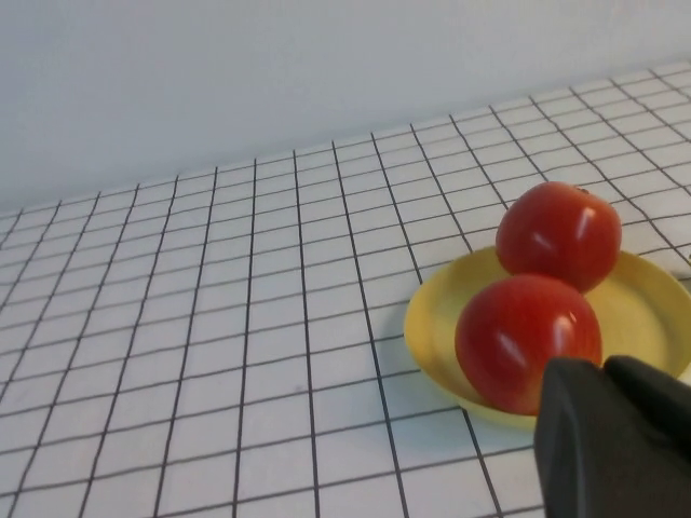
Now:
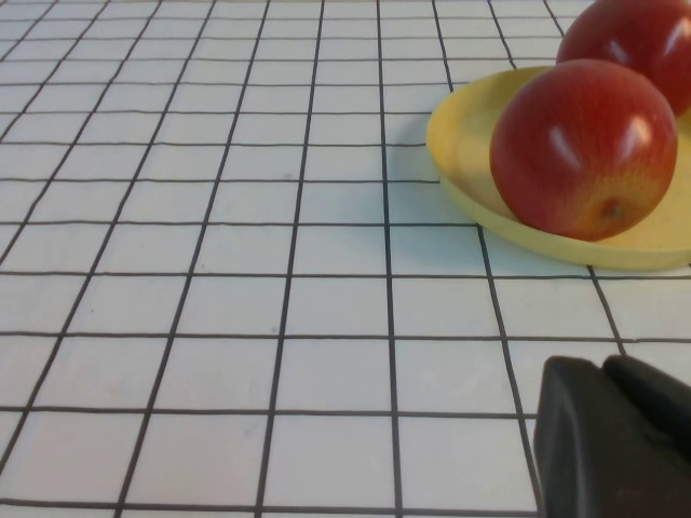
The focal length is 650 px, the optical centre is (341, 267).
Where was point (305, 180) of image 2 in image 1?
[313, 390]
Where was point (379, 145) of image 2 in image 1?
[368, 342]
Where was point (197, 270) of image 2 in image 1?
[239, 497]
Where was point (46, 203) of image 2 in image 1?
[105, 456]
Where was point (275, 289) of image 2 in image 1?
[307, 503]
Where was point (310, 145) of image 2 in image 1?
[311, 353]
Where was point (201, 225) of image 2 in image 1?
[235, 452]
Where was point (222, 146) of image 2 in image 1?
[240, 368]
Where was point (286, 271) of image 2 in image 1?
[313, 483]
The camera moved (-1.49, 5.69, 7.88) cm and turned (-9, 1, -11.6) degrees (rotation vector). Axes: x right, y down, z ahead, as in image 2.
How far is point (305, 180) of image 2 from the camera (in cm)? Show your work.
Match in image 1: (313, 390)
Lens distortion: small
Corrected for the turn = (313, 390) rotated by (9, -1, 11.6) degrees = (289, 278)
Parallax in y = 278 - 180 = 98 px
Pixels from centre = 278 - 267 = 11 px
Depth = (focal length * move down - pixels from centre * move ahead) / parallax = (650 * 5.69 - 11 * 7.88) / 98 = (3698.5 - 86.68) / 98 = 3611.82 / 98 = 36.9 cm
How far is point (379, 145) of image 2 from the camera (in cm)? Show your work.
Match in image 1: (368, 342)
Lens distortion: small
Corrected for the turn = (368, 342) rotated by (9, -1, 11.6) degrees = (351, 243)
Parallax in y = 243 - 145 = 98 px
Pixels from centre = 243 - 267 = -24 px
Depth = (focal length * move down - pixels from centre * move ahead) / parallax = (650 * 5.69 - (-24) * 7.88) / 98 = (3698.5 - (-189.12)) / 98 = 3887.62 / 98 = 39.7 cm
